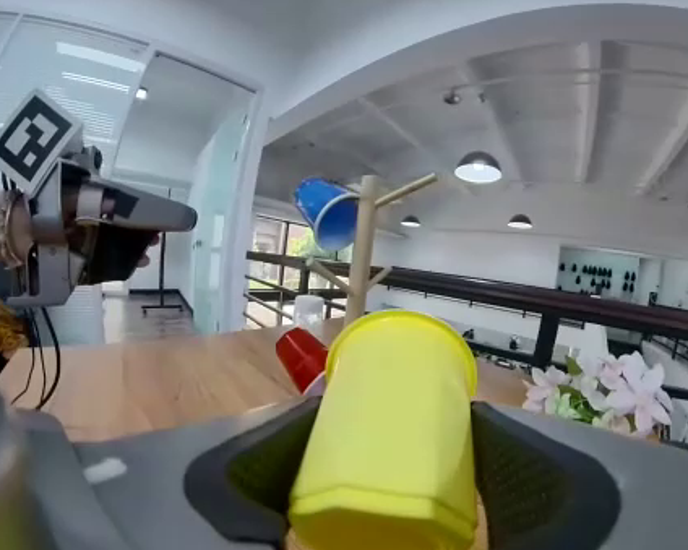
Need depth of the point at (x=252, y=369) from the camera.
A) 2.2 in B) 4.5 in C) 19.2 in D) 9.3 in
C
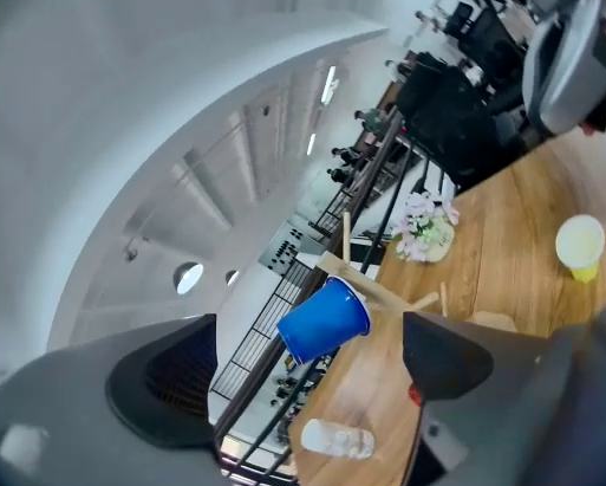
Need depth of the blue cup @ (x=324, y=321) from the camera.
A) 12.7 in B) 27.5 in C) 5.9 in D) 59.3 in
C
